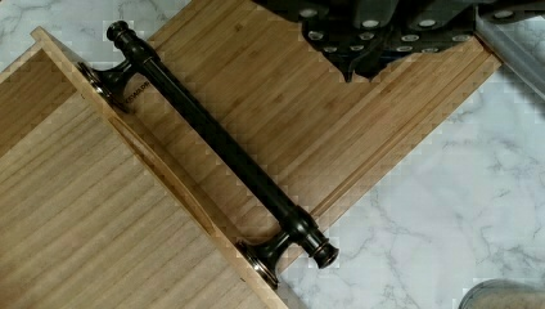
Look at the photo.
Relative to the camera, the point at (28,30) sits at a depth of 47.7 cm.
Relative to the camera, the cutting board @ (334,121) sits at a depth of 43.2 cm.
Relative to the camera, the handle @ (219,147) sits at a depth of 36.9 cm.
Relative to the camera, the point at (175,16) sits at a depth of 46.0 cm.
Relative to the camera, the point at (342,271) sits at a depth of 42.2 cm.
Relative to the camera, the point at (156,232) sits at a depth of 42.2 cm.
